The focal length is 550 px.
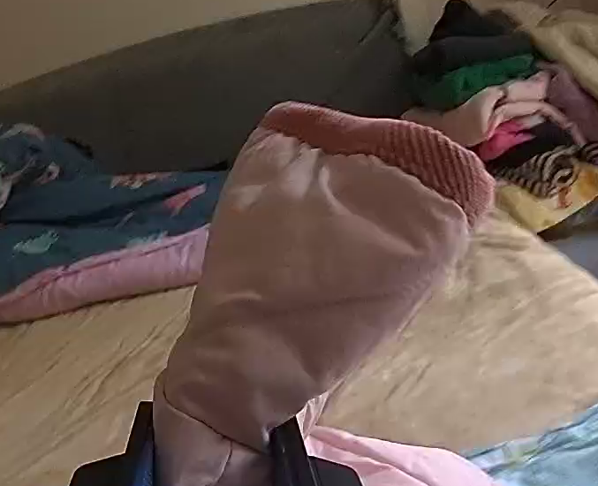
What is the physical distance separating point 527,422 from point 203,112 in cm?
154.9

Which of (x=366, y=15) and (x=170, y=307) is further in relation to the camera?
(x=366, y=15)

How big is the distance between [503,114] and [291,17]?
900 millimetres

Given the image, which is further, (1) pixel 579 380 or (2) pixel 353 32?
(2) pixel 353 32

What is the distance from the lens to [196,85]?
1.821 m

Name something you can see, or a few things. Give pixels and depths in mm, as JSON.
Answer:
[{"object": "raised sleeve", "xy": [308, 272], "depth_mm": 100}]

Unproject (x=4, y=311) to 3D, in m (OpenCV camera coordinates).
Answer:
(-0.666, 0.150, 1.100)

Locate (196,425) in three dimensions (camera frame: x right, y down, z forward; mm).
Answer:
(-19, 35, 99)

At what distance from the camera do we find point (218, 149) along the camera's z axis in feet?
5.975

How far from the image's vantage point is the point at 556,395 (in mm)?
560

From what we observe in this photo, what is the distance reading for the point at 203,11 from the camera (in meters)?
1.958

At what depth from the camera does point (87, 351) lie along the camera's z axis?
36.49 inches

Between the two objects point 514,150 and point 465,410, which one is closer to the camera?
point 465,410

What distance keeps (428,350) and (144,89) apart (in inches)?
58.29

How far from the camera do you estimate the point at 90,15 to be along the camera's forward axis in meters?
1.911

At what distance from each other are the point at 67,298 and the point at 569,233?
1307 mm

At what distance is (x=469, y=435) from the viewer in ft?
1.765

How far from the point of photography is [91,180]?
140.2cm
